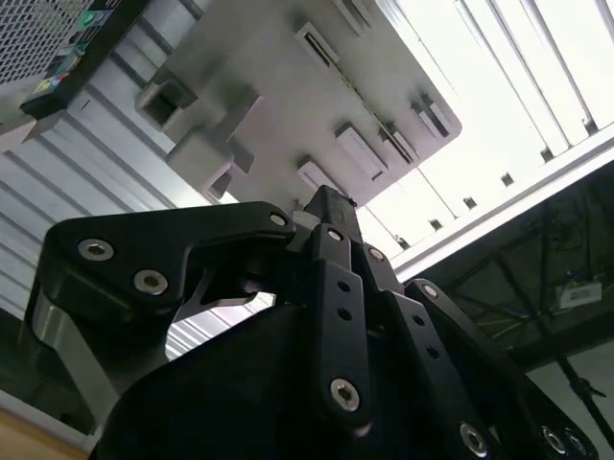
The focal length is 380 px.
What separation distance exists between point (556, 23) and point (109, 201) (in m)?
0.436

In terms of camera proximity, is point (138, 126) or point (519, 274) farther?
point (519, 274)

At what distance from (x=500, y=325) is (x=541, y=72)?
141.8cm

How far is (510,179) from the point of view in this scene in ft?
1.218

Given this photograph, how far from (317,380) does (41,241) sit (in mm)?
471

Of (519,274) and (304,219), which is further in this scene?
(519,274)

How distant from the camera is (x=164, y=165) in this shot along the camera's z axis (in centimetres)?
37.2

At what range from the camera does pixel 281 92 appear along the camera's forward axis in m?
0.323

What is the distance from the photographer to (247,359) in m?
0.073

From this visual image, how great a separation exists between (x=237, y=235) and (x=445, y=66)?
0.287m

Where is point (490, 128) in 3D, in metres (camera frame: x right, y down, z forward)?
(0.168, -0.089, 0.343)

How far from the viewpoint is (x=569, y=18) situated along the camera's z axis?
29.3 centimetres

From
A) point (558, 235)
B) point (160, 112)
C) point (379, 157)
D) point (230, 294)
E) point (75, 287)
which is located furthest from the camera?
point (558, 235)

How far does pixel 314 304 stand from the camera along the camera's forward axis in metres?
0.087

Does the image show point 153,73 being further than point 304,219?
Yes

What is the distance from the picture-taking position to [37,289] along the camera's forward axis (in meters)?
0.077

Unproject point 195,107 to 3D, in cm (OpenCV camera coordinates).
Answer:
(-9.6, -10.5, 33.2)

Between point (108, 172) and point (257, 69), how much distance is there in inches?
7.31

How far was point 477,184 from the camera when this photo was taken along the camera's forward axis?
37.2 cm

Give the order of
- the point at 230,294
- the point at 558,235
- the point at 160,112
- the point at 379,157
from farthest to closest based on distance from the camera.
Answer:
1. the point at 558,235
2. the point at 379,157
3. the point at 160,112
4. the point at 230,294

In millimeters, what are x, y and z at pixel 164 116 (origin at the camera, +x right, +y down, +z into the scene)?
(-116, -91, 311)

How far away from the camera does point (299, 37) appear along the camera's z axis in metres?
0.280

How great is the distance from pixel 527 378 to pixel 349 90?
0.271 metres
